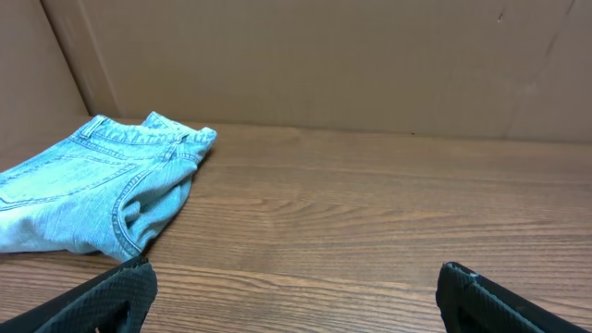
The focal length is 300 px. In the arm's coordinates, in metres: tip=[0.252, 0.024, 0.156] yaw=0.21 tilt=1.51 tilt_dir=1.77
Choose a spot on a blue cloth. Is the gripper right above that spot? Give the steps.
Blue cloth: at (93, 197)
Where the gripper would land: below the picture
Gap right in the picture ≈ -0.201 m
Gap up in the picture ≈ 0.180 m
Picture right, in the arm's axes = (cos(yaw), sin(yaw)) = (cos(0.21), sin(0.21)) = (0.978, 0.208)
Picture up, in the arm's axes = (-sin(yaw), cos(yaw)) = (-0.208, 0.978)
Move = gap right · picture right + gap up · picture up = -0.201 · (0.978, 0.208) + 0.180 · (-0.208, 0.978) = (-0.234, 0.134) m
Target = tip + move = (0.252, 0.024) + (-0.234, 0.134) = (0.018, 0.158) m
Distance to move = √((-0.234)² + 0.134²) = 0.270 m
Lined up (within 0.02 m)? 0.270 ≥ 0.02, so no
